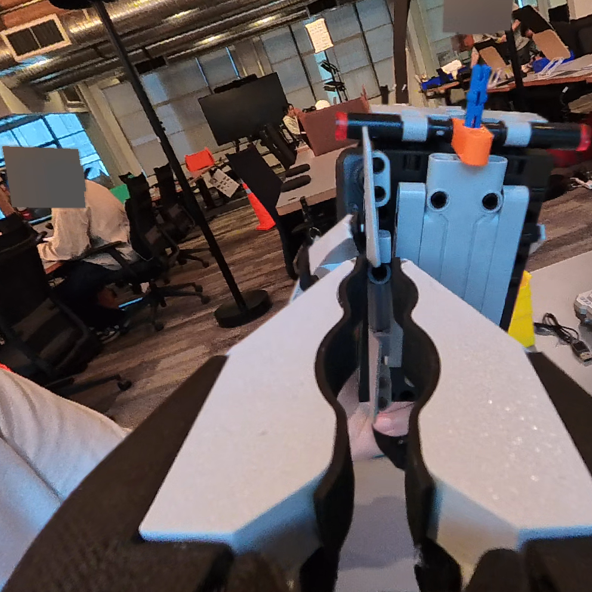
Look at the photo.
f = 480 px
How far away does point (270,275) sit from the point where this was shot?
393.5 cm
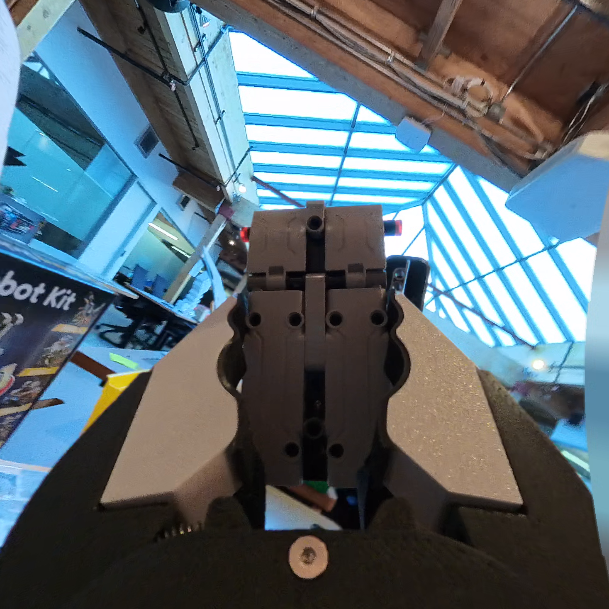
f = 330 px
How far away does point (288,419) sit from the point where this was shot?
12.6 cm
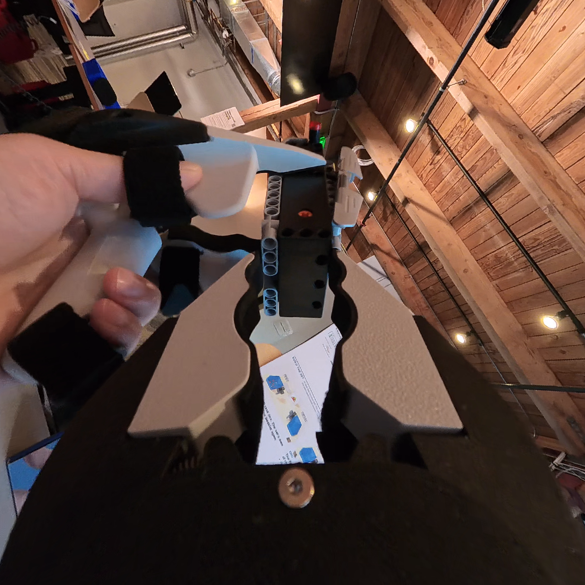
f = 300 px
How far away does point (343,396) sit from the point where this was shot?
7.2 cm
